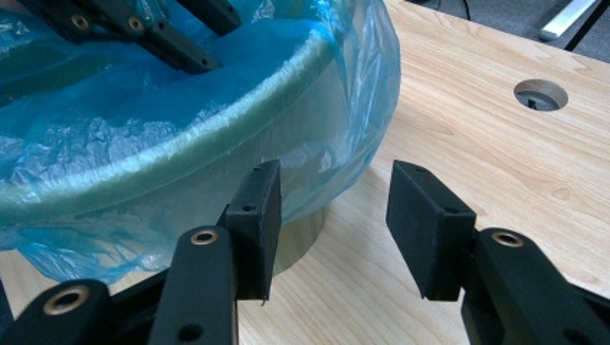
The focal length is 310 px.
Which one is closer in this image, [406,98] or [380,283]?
[380,283]

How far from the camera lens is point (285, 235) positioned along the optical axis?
26.0cm

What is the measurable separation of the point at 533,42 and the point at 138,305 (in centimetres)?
48.5

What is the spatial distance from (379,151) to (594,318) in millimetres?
280

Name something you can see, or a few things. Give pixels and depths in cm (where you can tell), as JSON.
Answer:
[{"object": "liner skirt", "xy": [179, 151]}, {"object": "wooden bench", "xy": [466, 122], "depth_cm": 32.7}]

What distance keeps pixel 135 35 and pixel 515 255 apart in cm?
17.4

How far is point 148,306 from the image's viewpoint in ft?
0.217

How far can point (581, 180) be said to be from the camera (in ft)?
0.900

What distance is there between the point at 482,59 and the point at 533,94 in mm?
70

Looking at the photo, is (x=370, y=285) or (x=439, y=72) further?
(x=439, y=72)

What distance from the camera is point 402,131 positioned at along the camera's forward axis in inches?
13.11

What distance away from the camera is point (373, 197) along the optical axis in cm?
29.4

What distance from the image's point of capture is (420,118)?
0.339 m

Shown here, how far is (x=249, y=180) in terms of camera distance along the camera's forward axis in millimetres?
91

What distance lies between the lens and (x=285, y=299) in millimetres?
254

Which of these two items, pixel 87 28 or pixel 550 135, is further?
pixel 550 135

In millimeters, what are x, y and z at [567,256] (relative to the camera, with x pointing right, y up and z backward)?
(205, -66, -242)

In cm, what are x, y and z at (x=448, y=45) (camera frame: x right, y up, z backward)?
(18.5, 16.3, -40.0)
